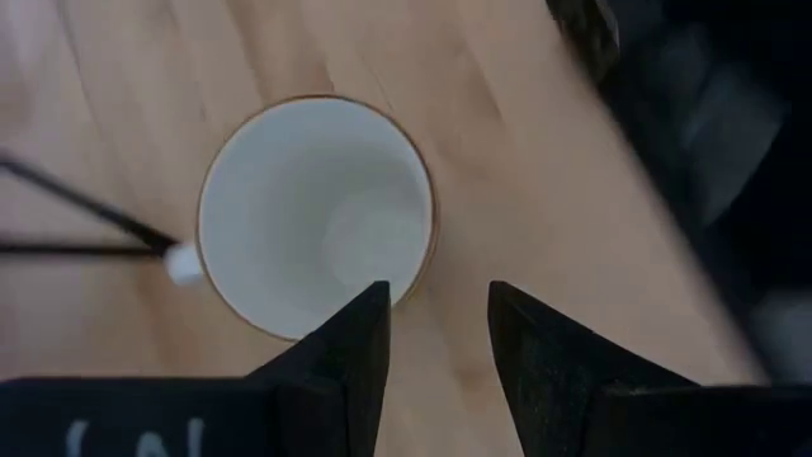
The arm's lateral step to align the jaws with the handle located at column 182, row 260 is 4 inches to the left.
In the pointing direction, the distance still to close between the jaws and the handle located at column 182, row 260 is 3 inches.
